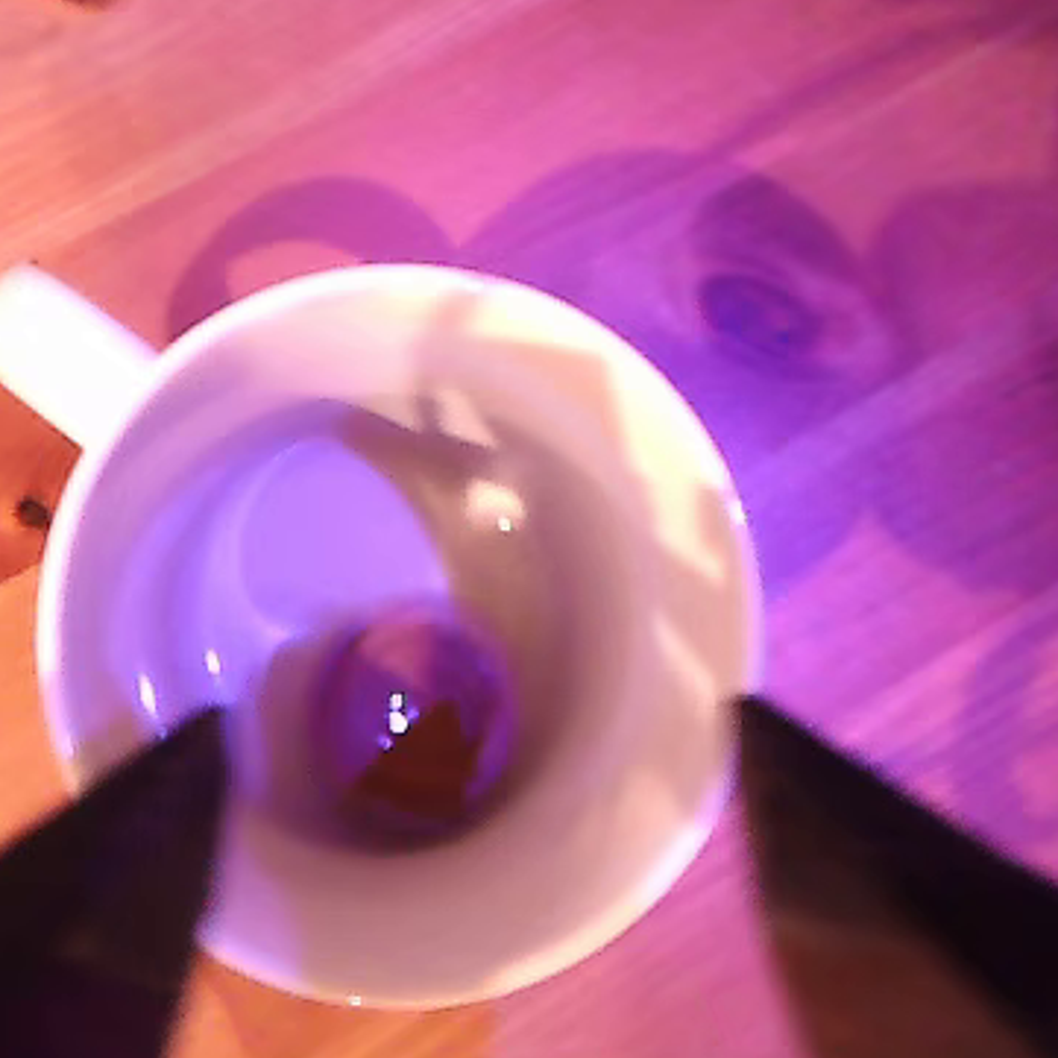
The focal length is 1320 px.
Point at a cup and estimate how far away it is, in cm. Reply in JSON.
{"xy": [364, 438], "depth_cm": 21.6}
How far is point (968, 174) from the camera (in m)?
0.250
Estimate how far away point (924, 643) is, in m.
0.238
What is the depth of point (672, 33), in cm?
24.6
